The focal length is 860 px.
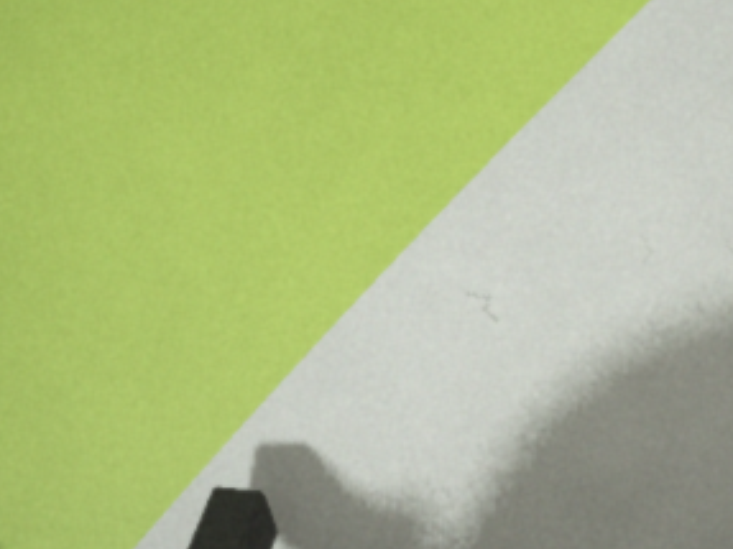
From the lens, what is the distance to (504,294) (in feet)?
0.48

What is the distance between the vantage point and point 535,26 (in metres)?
0.15

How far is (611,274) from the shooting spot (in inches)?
5.73

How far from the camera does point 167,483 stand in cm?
15.1

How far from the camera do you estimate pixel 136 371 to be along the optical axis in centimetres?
15.3

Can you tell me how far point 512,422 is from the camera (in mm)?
145

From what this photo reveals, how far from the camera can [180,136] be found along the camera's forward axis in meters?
0.16
